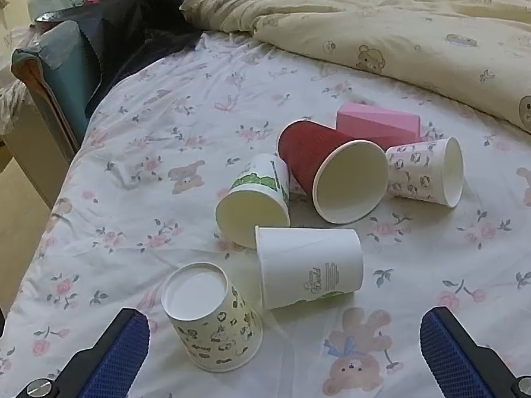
For the white cup at (x=308, y=265) to end up where the cream patterned cup at (x=213, y=319) is, the camera-frame move is 7 cm to the left, 3 cm down and 3 cm back.
Pushing the pink box at (x=379, y=122) to the cream patterned cup at (x=213, y=319) moves it, in depth from the camera, closer
The pink box at (x=379, y=122), when compared with the cream patterned cup at (x=213, y=319) in the photo, sits on the right.
